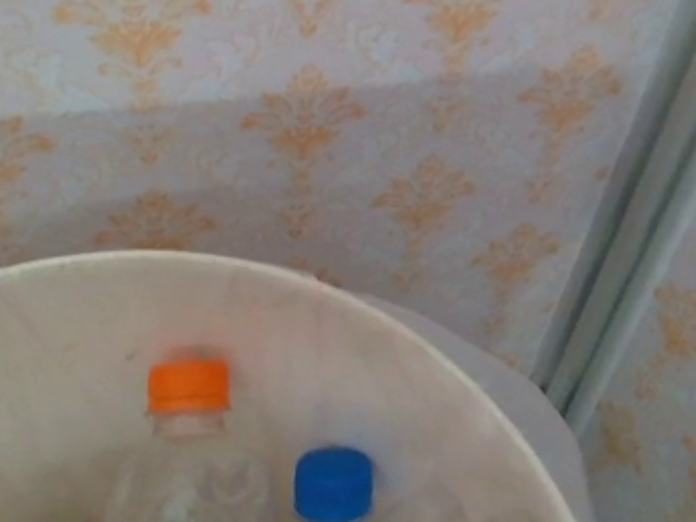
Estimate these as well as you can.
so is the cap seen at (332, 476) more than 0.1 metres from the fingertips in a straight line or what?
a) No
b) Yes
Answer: b)
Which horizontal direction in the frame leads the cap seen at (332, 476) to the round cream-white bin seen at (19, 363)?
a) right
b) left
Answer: b)
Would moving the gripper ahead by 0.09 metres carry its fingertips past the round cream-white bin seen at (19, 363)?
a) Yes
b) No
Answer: b)
